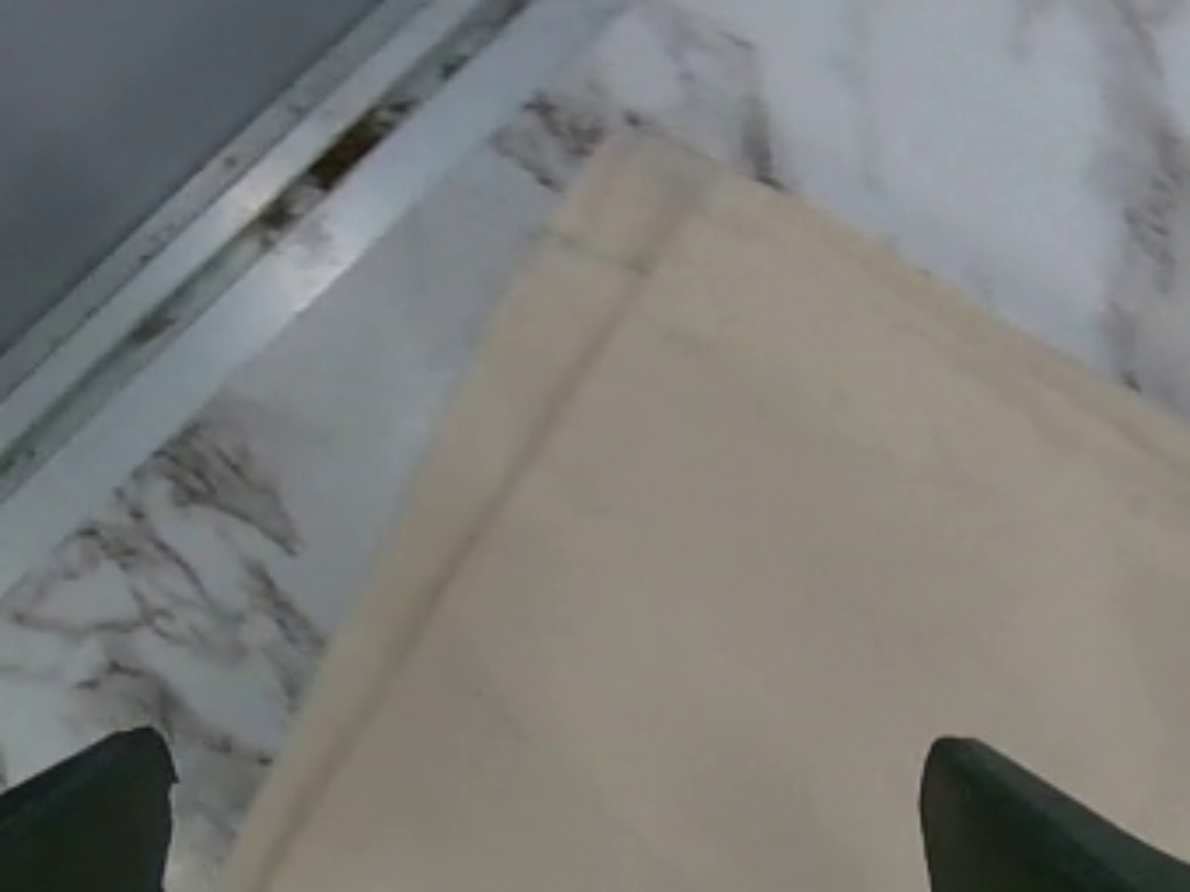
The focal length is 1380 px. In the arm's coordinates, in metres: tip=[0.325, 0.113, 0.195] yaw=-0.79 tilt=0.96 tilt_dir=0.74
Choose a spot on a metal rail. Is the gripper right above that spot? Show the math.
Metal rail: pixel (180, 334)
Going straight down, the gripper lands at: (532, 742)
Gap right in the picture ≈ -0.085 m
Gap up in the picture ≈ 0.096 m
Picture right, in the arm's axes = (cos(yaw), sin(yaw)) = (cos(-0.79), sin(-0.79)) = (0.704, -0.710)
Picture up, in the arm's axes = (-sin(yaw), cos(yaw)) = (0.710, 0.704)
Move = gap right × picture right + gap up × picture up = -0.085 × (0.704, -0.710) + 0.096 × (0.710, 0.704) = (0.008, 0.128) m
Goal = tip + move = (0.325, 0.113) + (0.008, 0.128) = (0.333, 0.241) m
Length of the move = √(0.008² + 0.128²) = 0.128 m
Lined up (within 0.02 m)? 0.128 ≥ 0.02, so no
